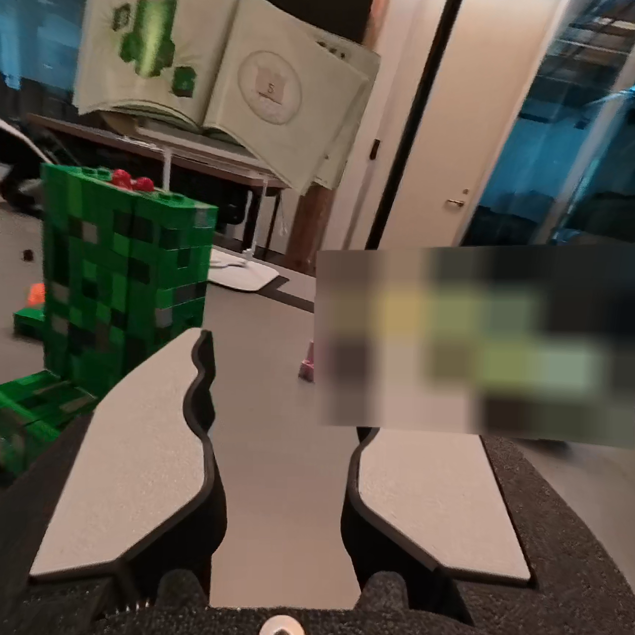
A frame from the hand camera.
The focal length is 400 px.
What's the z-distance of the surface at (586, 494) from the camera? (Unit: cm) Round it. 32 cm
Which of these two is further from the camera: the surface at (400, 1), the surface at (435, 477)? The surface at (400, 1)
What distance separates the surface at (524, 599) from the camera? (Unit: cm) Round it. 6 cm
